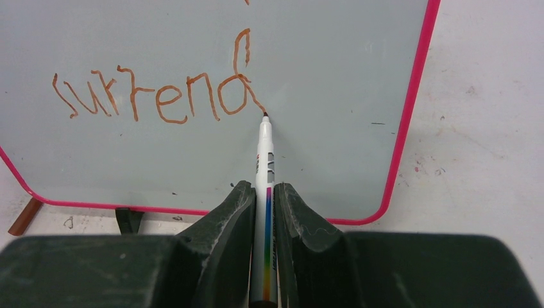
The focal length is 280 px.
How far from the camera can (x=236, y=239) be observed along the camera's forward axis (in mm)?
73

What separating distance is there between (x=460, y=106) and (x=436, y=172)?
9.4cm

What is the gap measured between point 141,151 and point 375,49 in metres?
0.196

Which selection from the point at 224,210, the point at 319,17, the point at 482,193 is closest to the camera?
the point at 224,210

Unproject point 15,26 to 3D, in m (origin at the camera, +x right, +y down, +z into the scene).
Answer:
(-0.175, -0.087, 0.189)

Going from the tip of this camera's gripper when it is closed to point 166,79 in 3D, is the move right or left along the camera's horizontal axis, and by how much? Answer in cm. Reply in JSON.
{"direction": "left", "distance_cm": 7.1}

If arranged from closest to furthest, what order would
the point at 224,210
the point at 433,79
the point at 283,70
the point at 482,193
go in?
the point at 224,210, the point at 283,70, the point at 482,193, the point at 433,79

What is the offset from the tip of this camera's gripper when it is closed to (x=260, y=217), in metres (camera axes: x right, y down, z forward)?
(-0.001, 0.008, -0.033)

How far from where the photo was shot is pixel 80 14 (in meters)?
0.180

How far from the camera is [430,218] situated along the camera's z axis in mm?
256

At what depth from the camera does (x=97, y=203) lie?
0.273 meters

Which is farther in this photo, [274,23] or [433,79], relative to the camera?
[433,79]

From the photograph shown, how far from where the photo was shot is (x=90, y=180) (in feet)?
0.849

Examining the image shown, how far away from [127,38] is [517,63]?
16.67 inches

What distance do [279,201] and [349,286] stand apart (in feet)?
0.271

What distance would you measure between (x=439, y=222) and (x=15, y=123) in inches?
15.11

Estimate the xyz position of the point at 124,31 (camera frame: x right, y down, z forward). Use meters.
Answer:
(-0.096, -0.081, 0.183)

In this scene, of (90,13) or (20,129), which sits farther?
(20,129)

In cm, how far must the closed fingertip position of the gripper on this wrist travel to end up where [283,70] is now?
8.3

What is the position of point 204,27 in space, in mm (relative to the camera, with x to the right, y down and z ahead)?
(-41, -80, 176)

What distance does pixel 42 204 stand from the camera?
0.309 meters

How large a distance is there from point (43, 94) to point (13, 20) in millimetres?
52

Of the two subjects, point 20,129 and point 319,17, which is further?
point 20,129

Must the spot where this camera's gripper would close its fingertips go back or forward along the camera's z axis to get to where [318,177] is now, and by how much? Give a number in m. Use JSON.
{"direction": "forward", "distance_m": 0.080}

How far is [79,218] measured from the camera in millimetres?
296

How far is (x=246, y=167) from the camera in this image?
23.2 centimetres

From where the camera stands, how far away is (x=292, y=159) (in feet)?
0.731
